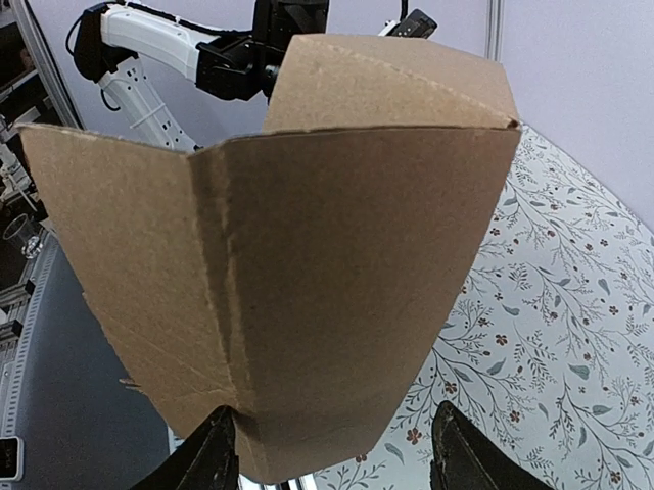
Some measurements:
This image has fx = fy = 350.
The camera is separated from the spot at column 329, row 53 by 3.2 inches.
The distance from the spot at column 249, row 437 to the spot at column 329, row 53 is 4.7 inches.
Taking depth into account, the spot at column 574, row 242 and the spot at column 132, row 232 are 24.5 inches apart.
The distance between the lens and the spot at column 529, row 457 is 11.6 inches.
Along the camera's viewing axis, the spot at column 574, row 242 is 19.2 inches out.
